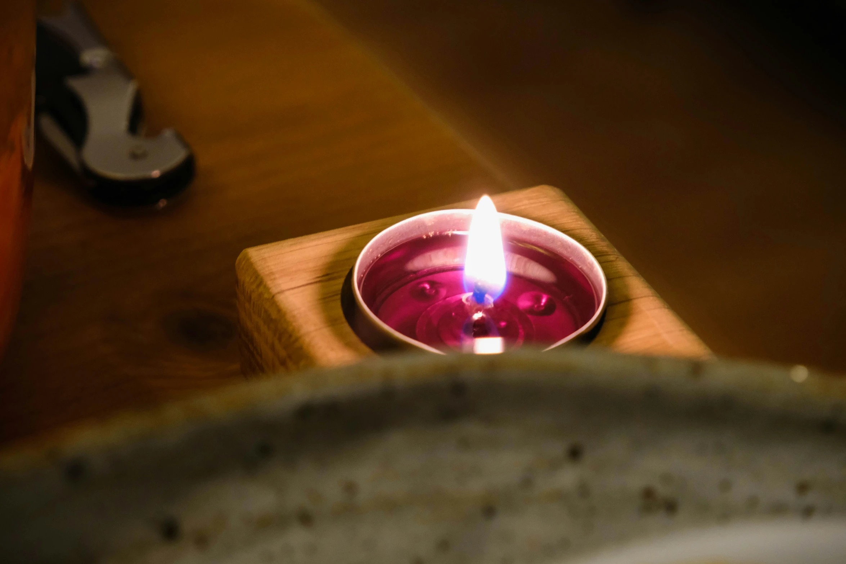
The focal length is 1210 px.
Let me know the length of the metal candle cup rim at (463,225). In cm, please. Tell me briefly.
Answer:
Around 3.7 cm, longest side.
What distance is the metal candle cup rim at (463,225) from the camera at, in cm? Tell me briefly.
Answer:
Around 19.5 cm.
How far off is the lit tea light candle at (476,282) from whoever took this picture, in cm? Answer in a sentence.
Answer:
Its depth is about 18.4 cm.
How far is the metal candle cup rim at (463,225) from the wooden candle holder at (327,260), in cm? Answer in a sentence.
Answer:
I'd say 2.3 cm.
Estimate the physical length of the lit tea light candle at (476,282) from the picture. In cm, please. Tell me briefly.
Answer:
Probably 3.9 cm.
